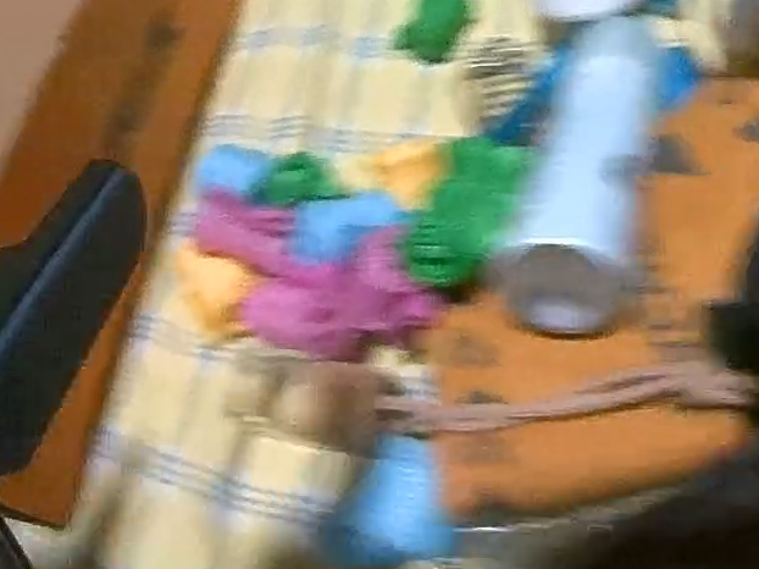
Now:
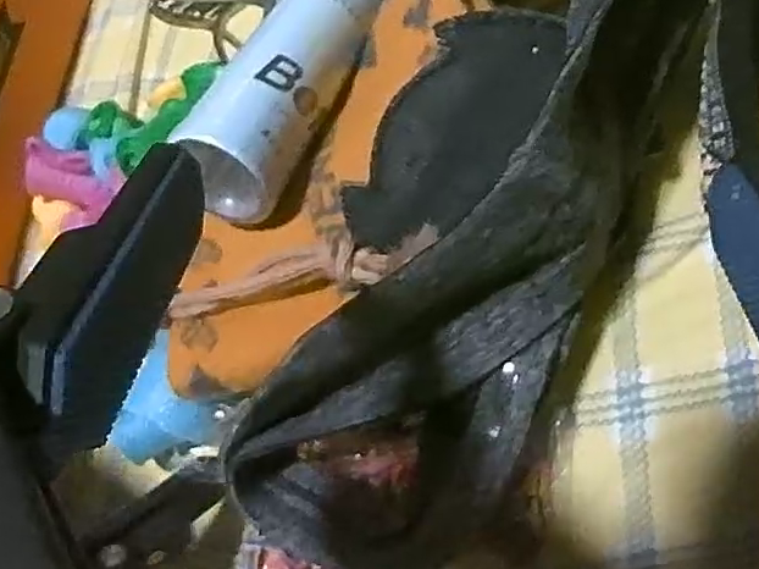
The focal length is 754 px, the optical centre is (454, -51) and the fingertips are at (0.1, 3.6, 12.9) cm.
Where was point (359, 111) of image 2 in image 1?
[687, 221]
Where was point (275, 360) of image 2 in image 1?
[592, 483]
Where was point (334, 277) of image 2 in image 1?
[688, 397]
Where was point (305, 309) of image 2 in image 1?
[631, 429]
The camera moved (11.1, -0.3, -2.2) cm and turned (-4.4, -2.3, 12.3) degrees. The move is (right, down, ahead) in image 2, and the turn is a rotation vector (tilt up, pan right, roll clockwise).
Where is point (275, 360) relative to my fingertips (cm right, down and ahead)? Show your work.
Same point in image 1: (592, 483)
Lens distortion: too large to triangulate
Depth by eye ≈ 17.3 cm
Right of the camera ≈ -4.7 cm
Down from the camera ≈ 10.8 cm
Offset = (right, down, depth) - fingertips = (-4.7, 10.8, 17.3) - (0.1, 3.6, 12.9) = (-4.8, 7.2, 4.4) cm
Between the fingers? no
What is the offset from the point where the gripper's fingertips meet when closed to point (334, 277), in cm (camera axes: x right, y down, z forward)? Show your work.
Same point in image 1: (688, 397)
Lens distortion: too large to triangulate
Depth by eye ≈ 17.3 cm
Right of the camera ≈ -3.0 cm
Down from the camera ≈ 8.1 cm
Offset = (right, down, depth) - fingertips = (-3.0, 8.1, 17.3) - (0.1, 3.6, 12.9) = (-3.1, 4.5, 4.4) cm
Between the fingers? no
